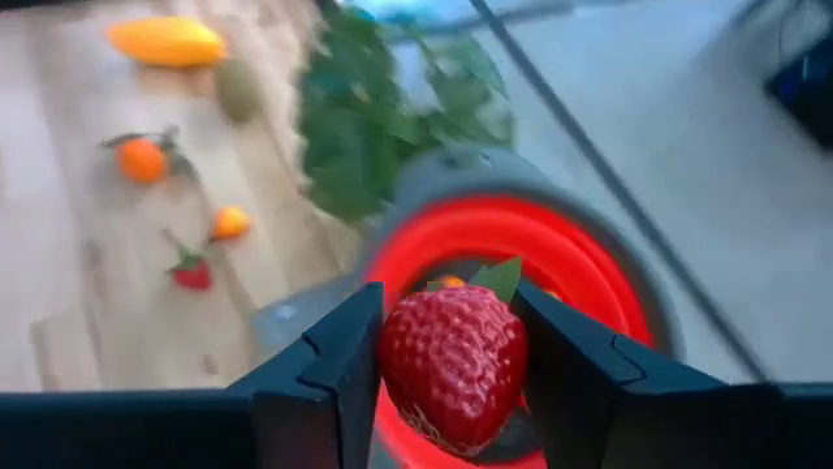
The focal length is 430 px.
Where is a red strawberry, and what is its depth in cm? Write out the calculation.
Pixel: (452, 340)
Edges: (388, 317), (516, 403)
Span in pixels = sqrt((516 - 388)**2 + (403 - 317)**2) = 154 px
Actual span ~ 3.2 cm
Depth = focal length * actual span / span in pixels = 430 * 3.2 / 154 = 8.9 cm
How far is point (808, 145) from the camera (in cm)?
208.1
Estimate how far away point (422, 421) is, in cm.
8.3
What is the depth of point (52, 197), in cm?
42.9
